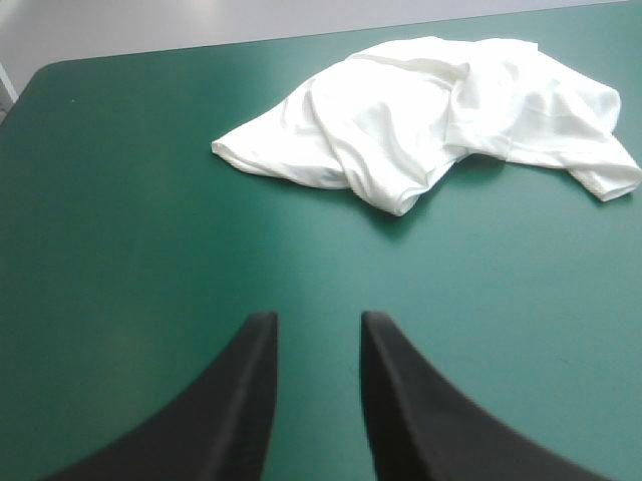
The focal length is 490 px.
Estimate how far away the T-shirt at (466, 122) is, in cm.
48.1
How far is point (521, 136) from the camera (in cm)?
47.4
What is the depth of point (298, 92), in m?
0.54
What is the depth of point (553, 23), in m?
0.67
